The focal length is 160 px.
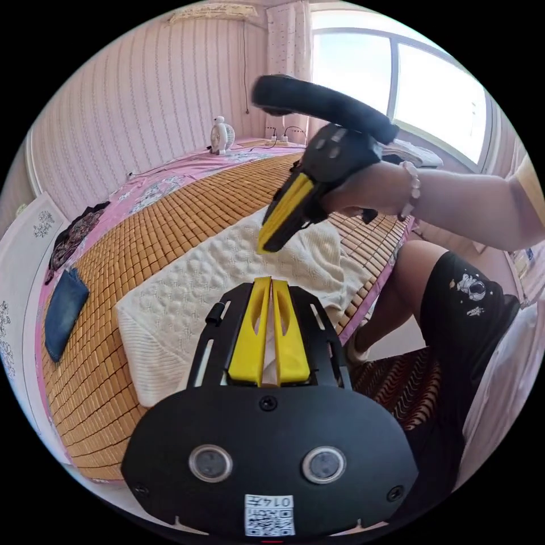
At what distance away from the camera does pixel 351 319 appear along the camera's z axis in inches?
9.79

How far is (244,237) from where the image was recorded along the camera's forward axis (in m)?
0.30

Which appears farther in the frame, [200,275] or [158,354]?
[200,275]

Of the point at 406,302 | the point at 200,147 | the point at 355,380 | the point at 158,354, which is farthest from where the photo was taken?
the point at 200,147

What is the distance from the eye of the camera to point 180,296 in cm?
23.9

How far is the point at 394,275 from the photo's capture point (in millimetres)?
364

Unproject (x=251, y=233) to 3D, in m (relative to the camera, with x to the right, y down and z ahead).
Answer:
(-0.046, -0.087, 0.300)

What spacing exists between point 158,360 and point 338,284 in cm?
32.0

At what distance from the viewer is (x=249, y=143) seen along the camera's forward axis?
110.5 cm

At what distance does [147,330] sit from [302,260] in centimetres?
29.7

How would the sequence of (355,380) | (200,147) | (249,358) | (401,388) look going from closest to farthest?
(249,358), (401,388), (355,380), (200,147)

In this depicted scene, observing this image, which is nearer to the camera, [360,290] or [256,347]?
[256,347]

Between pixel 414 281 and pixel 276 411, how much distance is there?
41.5 cm

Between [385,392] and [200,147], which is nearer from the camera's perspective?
[385,392]

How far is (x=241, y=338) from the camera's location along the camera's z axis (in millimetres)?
75

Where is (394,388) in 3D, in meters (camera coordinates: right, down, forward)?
(0.288, 0.267, 0.265)

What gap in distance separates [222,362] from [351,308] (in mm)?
244

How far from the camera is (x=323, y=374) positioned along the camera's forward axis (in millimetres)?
60

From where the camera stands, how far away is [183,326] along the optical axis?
22.0 cm

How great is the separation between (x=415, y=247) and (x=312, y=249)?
291mm

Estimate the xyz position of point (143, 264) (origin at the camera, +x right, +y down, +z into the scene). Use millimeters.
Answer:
(-326, -33, 317)

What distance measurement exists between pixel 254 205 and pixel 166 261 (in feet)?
0.94

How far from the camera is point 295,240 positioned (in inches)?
12.17
